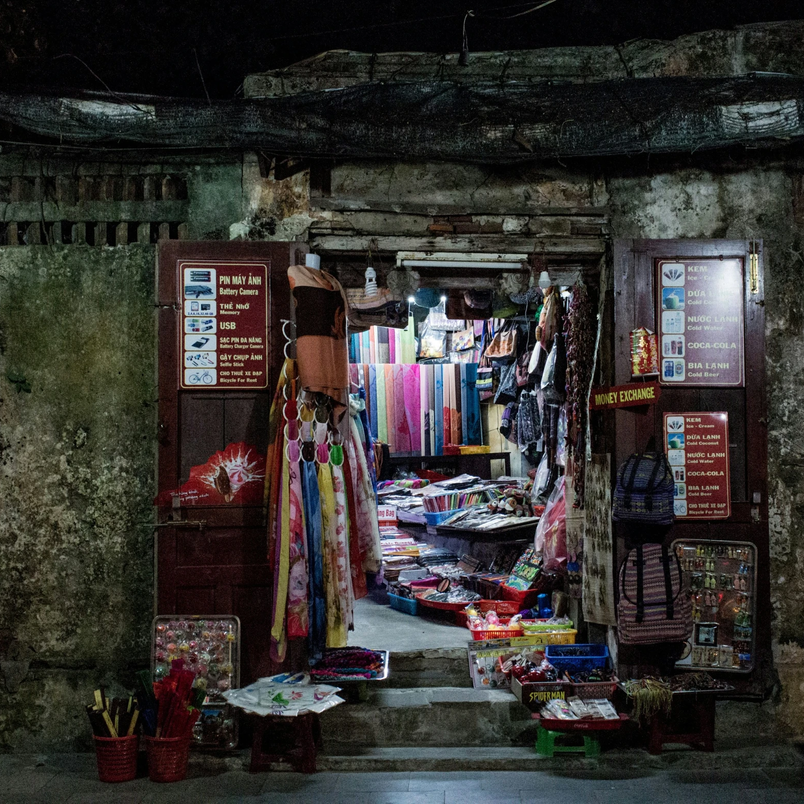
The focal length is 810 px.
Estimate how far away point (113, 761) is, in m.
4.82
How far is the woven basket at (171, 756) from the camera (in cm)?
483.6
